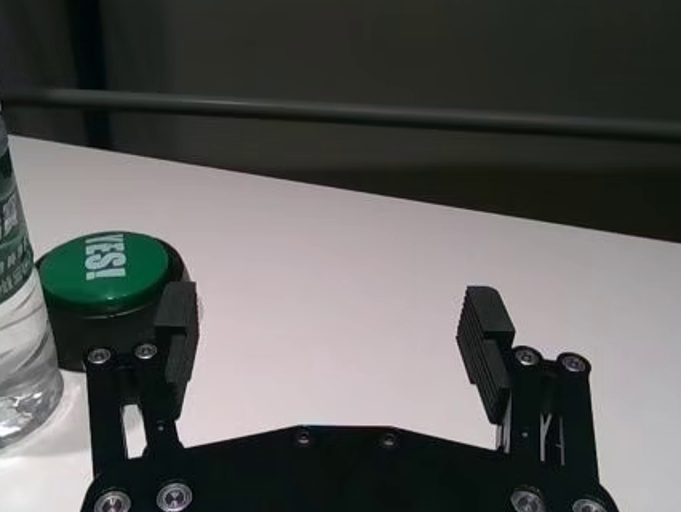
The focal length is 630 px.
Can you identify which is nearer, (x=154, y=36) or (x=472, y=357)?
(x=472, y=357)

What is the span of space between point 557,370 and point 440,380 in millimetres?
154

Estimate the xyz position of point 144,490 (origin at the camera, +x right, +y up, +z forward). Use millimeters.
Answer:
(-32, -38, 103)

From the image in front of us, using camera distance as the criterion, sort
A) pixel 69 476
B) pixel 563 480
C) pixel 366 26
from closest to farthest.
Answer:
pixel 563 480 → pixel 69 476 → pixel 366 26

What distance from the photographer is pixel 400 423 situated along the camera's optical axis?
0.272 metres

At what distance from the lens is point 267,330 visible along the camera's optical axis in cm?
31.7

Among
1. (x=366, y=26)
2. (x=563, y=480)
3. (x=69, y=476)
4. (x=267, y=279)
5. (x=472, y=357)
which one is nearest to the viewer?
(x=563, y=480)

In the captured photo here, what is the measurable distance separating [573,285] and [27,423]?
284mm

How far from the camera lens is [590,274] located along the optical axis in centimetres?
37.3

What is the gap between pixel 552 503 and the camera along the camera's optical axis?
10.7 cm

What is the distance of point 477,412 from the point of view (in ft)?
0.920

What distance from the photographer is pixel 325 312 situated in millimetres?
330

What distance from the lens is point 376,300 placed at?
1.122ft

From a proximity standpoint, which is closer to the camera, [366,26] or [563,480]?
[563,480]

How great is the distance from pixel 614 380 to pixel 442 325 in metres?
0.081

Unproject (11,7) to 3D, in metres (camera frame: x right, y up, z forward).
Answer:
(-0.395, 0.299, 0.711)

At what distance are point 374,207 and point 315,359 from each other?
5.97 inches

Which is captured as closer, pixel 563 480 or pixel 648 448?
pixel 563 480

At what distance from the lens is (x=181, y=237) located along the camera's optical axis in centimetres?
38.0

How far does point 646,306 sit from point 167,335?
0.285 meters

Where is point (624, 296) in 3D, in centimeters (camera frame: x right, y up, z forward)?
(15.3, -2.2, 35.6)

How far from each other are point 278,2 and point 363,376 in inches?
19.48

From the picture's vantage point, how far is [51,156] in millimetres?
464
